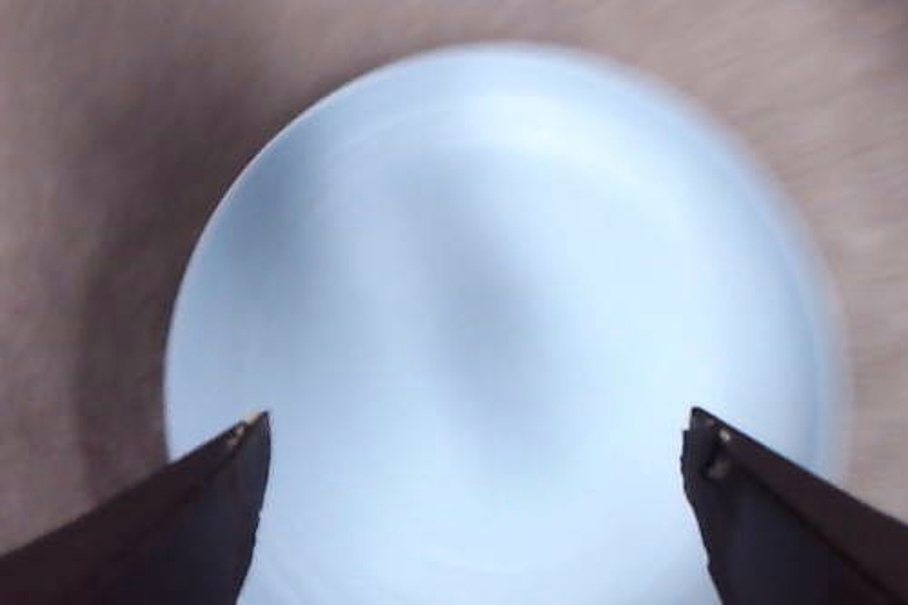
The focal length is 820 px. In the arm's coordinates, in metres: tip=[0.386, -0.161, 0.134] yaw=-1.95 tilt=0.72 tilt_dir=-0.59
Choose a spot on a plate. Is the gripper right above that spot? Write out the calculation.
Plate: pixel (483, 275)
Spot straight below the gripper: (406, 500)
Error right in the image ~ 0.023 m
Error up in the image ~ 0.070 m
Image right, in the arm's axes = (cos(yaw), sin(yaw)) = (cos(-1.95), sin(-1.95)) = (-0.370, -0.929)
Image up, in the arm's axes = (-sin(yaw), cos(yaw)) = (0.929, -0.370)
Move = error right * image right + error up * image up = 0.023 * (-0.370, -0.929) + 0.070 * (0.929, -0.370) = (0.057, -0.047) m
Target = tip + move = (0.386, -0.161) + (0.057, -0.047) = (0.443, -0.208) m
Length of the move = sqrt(0.057**2 + (-0.047)**2) = 0.074 m
Lined up (within 0.02 m)? 0.074 >= 0.02, so no
